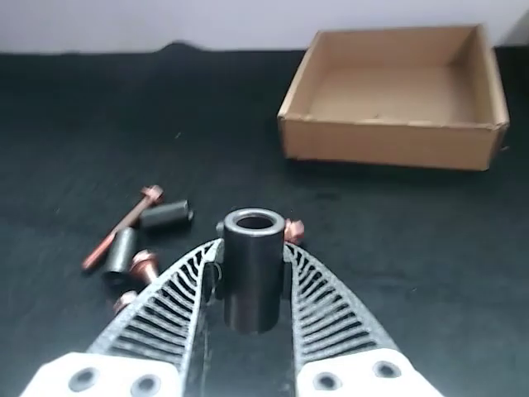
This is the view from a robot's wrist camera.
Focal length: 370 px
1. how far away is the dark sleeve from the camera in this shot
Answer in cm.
The depth of the dark sleeve is 11.6 centimeters.
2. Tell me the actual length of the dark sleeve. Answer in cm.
In real life, the dark sleeve is about 4.1 centimeters long.
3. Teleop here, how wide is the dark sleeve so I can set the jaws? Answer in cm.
The width of the dark sleeve is 2.0 centimeters.
